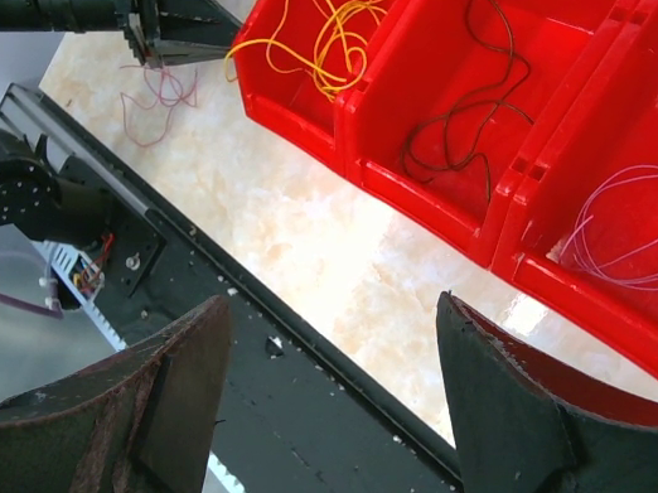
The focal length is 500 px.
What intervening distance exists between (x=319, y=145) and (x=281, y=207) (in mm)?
81

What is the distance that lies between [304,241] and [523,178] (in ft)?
0.654

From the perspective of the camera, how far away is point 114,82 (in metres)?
0.571

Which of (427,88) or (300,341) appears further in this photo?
(300,341)

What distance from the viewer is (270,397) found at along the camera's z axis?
1.282ft

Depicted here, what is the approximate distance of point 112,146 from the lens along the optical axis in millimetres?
552

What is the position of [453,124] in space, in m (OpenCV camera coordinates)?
(0.090, -0.088, 0.352)

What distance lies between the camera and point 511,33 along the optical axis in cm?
33.5

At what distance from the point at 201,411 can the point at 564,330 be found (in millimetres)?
253

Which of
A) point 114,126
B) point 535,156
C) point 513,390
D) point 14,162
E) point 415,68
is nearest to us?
point 513,390

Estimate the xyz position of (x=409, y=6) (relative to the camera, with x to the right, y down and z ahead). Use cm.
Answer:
(4.9, -14.7, 29.8)

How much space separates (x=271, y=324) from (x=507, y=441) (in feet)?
1.081

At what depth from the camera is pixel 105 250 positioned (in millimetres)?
506

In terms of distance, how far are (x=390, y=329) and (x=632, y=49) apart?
0.738 feet

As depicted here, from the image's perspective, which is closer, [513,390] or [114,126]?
[513,390]

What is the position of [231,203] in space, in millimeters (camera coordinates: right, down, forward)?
(-88, -39, 451)

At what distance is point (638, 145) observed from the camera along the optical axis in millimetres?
290

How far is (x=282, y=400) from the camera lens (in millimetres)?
385

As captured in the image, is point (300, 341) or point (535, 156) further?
point (300, 341)

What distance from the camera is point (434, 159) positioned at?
35.5 cm

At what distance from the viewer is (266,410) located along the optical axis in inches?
15.32

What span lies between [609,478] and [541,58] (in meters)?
0.334

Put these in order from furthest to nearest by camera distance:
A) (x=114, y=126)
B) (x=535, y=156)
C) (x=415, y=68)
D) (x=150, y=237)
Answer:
(x=114, y=126) → (x=150, y=237) → (x=415, y=68) → (x=535, y=156)
